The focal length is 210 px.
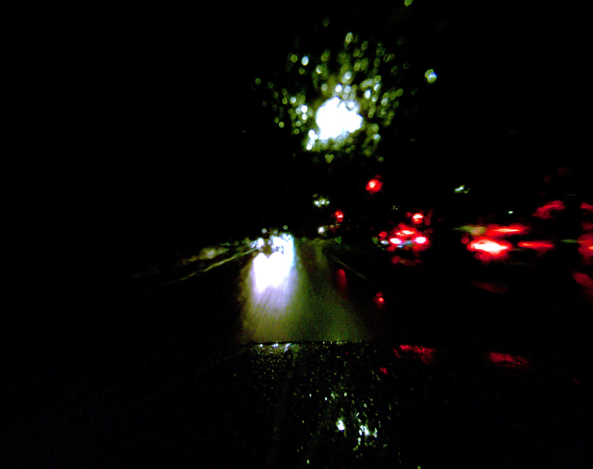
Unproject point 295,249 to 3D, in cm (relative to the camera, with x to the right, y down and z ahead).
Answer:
(-17, 126, 2090)

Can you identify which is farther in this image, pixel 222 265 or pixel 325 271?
pixel 222 265

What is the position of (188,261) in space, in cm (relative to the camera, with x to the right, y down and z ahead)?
(-547, 122, 1040)

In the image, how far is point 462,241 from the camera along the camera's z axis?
7.14 m

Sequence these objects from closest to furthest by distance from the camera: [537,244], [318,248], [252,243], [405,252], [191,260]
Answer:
[537,244], [191,260], [405,252], [318,248], [252,243]

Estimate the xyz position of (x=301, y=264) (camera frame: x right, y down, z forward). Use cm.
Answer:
(22, 144, 1096)

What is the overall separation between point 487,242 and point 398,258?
5.45 metres

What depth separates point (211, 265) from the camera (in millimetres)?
11153

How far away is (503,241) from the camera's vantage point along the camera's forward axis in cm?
606

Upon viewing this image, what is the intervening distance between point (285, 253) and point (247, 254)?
3369 mm

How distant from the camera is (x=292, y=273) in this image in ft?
28.6

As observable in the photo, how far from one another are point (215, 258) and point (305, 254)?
6.12 meters

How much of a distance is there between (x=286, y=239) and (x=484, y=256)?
97.8 feet

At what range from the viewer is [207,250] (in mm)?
12978

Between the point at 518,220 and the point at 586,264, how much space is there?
6284 centimetres

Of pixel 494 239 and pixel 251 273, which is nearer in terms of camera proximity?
pixel 494 239

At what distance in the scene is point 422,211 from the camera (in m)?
22.8

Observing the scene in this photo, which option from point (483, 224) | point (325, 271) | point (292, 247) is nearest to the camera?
point (325, 271)

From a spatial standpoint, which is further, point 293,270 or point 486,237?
point 293,270

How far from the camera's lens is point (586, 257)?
20.5 feet

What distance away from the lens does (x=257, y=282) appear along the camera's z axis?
24.3ft

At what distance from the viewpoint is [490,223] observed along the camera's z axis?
185 feet

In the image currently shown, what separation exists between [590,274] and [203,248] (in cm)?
1551
